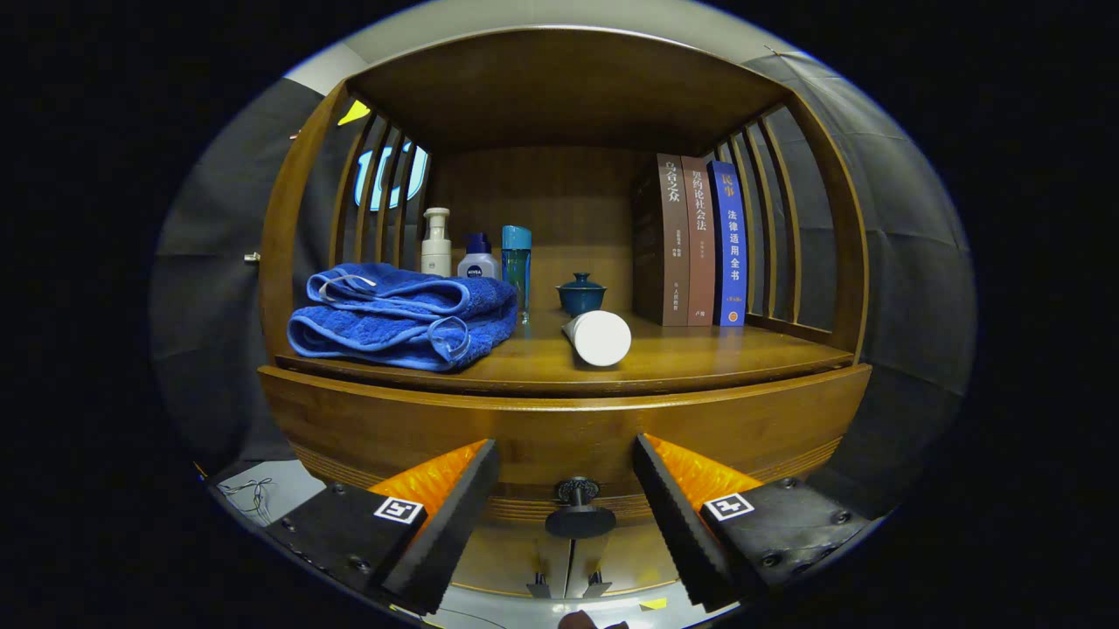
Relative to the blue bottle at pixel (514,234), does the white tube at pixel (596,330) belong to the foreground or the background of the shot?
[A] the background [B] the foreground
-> [B] the foreground
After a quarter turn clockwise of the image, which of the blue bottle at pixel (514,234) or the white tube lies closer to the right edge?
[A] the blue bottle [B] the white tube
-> [A] the blue bottle
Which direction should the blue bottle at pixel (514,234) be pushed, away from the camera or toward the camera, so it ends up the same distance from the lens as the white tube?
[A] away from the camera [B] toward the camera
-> [B] toward the camera
